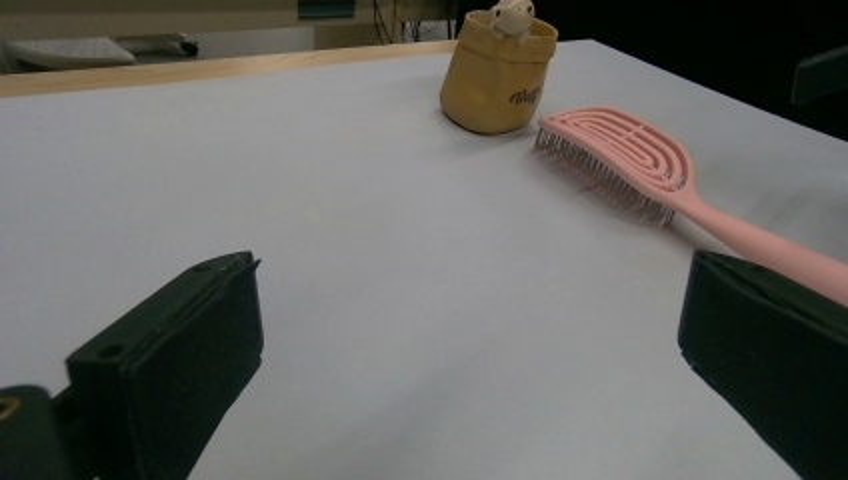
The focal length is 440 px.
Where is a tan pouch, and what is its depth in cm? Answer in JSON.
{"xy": [491, 95], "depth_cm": 33.0}
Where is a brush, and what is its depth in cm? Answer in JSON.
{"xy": [619, 155], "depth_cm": 28.7}
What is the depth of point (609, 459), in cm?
16.1
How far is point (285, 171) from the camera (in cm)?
27.2
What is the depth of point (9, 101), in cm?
28.8
